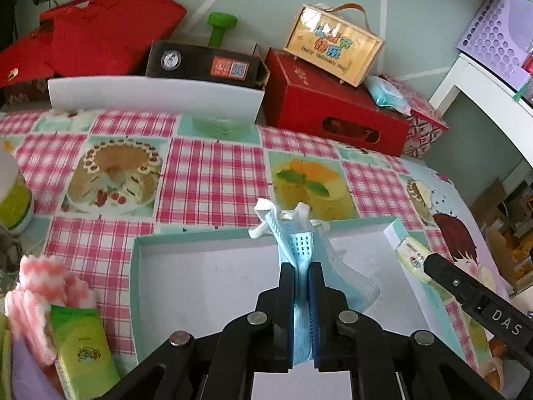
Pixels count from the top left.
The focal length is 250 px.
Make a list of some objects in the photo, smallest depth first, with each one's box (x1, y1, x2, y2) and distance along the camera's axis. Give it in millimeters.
- black box: [146, 41, 269, 89]; 279 mm
- red cardboard box: [262, 49, 409, 156]; 417 mm
- green dumbbell: [207, 12, 238, 48]; 428 mm
- wooden box with handle: [283, 3, 384, 87]; 456 mm

